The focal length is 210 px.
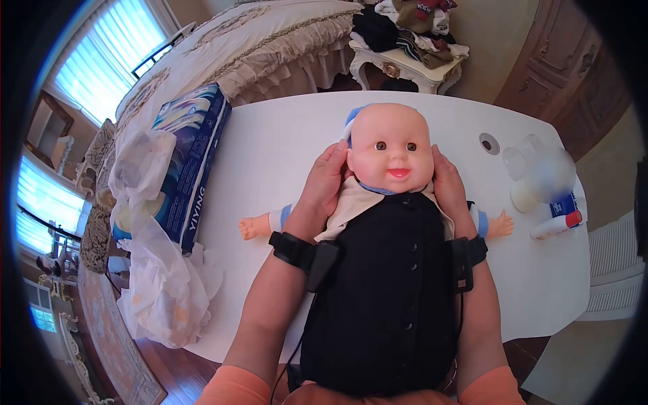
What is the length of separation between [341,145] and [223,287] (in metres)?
0.301

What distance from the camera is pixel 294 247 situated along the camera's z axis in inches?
10.01

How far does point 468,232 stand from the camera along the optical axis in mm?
237

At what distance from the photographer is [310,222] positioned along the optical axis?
266mm

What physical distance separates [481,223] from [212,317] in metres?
0.478

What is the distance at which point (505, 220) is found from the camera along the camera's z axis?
0.268 meters

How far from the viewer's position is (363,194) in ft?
0.859

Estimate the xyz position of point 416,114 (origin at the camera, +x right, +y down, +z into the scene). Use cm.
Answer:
(10.2, -11.8, 22.5)

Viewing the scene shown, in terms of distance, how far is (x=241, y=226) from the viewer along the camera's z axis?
0.306 meters

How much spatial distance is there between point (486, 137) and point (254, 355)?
58.1cm

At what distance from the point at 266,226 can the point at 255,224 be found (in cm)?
2.1

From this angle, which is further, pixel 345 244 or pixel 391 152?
pixel 345 244

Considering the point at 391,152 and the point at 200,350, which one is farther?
the point at 200,350

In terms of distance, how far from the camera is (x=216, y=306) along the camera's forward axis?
29.3 centimetres

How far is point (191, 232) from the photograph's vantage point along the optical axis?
303 millimetres

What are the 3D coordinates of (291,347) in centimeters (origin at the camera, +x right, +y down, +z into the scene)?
(-6.9, 22.2, 27.5)

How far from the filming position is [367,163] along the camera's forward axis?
0.230 metres

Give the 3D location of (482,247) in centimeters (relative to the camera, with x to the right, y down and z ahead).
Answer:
(20.9, 5.4, 23.4)

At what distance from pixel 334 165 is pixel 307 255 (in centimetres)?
12.3

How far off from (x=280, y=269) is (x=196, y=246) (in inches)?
7.39
